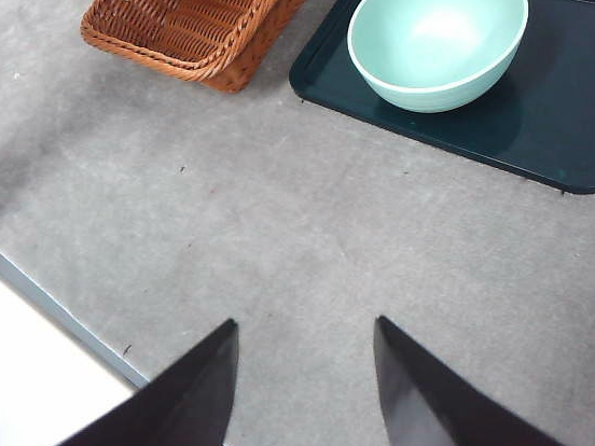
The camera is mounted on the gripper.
- closest between the point at column 147, row 149 and the grey worktop at column 274, row 241: the grey worktop at column 274, row 241
- camera depth of the point at column 134, row 362: 36.8 centimetres
- the point at column 16, row 307 depth (from camera): 42.9 centimetres
- the point at column 346, row 268 depth from viewpoint: 34.2 centimetres
- the point at column 530, row 191 depth from viewpoint: 32.2 centimetres
- camera-to-point at column 254, row 322 distance: 34.9 centimetres
